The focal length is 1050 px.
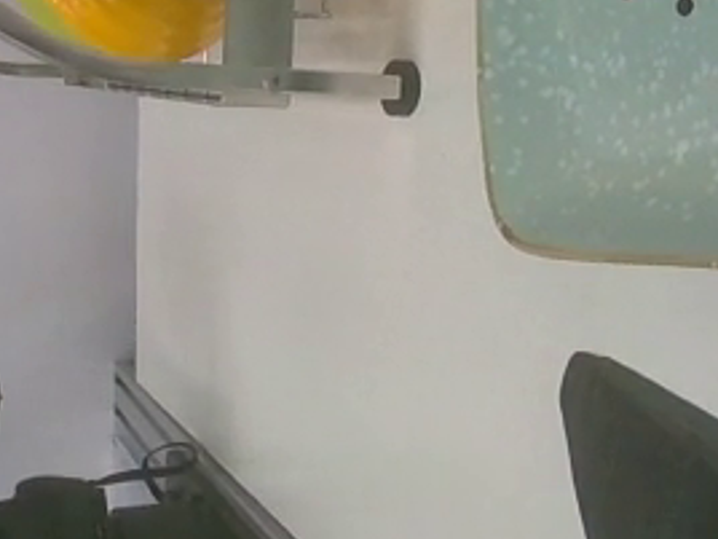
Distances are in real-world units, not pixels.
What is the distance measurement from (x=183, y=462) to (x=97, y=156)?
313 millimetres

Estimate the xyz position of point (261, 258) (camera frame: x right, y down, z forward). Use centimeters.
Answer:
(-5.7, -0.6, 60.7)

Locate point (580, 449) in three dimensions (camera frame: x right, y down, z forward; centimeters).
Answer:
(2.9, 2.4, 14.3)

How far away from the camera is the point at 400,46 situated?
444mm

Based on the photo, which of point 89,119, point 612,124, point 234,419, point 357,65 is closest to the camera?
point 612,124

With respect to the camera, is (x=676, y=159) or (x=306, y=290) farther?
(x=306, y=290)

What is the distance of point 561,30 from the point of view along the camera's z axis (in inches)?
12.82

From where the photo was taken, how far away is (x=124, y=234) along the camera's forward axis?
923mm

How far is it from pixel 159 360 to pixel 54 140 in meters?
0.217

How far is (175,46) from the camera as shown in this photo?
1.431ft

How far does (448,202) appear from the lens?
41.2cm

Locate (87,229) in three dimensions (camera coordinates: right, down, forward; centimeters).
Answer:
(-24.0, -3.6, 90.8)

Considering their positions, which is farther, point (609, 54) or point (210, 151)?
point (210, 151)

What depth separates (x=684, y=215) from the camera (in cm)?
27.2

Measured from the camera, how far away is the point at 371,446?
0.480 metres

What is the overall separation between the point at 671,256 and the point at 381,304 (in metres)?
0.211

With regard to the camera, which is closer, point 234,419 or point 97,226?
point 234,419

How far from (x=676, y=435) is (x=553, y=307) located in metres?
0.244

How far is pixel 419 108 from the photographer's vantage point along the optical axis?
1.414 ft

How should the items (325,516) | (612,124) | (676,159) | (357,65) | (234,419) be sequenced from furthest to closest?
(234,419) → (325,516) → (357,65) → (612,124) → (676,159)

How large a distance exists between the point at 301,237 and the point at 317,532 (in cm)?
15.3

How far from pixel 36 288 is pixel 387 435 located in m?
0.527

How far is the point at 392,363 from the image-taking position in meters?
0.458
